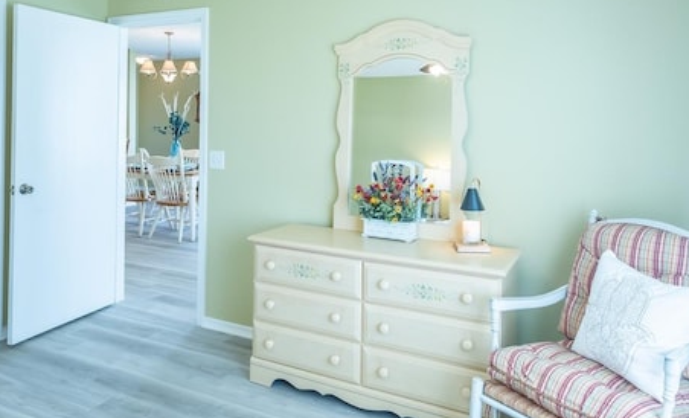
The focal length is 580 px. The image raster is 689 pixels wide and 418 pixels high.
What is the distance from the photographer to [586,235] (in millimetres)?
2475

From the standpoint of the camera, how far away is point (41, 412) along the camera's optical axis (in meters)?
2.66

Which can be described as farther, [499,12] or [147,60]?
[147,60]

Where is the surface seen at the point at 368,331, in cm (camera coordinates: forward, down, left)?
(271, 57, -11)

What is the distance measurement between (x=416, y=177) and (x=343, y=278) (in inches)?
27.4

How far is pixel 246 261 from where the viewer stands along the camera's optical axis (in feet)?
12.1

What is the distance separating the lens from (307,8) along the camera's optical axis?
3384 millimetres

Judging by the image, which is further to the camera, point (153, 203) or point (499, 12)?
point (153, 203)

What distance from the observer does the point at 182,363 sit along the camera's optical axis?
3270mm

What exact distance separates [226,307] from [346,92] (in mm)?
1617

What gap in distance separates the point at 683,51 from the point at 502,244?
3.78 ft

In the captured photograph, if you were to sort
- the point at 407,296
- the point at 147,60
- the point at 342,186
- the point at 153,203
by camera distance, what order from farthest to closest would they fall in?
1. the point at 147,60
2. the point at 153,203
3. the point at 342,186
4. the point at 407,296

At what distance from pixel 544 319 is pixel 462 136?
3.24ft

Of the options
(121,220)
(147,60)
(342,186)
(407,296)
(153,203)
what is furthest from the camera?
(147,60)

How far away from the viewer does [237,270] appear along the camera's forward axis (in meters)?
3.73

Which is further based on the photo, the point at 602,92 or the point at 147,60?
the point at 147,60

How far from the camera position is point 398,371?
2.64 meters

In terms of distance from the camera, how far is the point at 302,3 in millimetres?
3397

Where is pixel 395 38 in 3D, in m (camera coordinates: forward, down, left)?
(3.09, -0.90, -0.27)

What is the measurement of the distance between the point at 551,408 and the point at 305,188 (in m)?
1.93

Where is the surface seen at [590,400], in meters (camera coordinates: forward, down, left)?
(1.85, 0.61, -0.78)

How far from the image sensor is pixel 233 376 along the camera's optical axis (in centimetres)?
312

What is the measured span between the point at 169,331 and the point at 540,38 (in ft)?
9.25
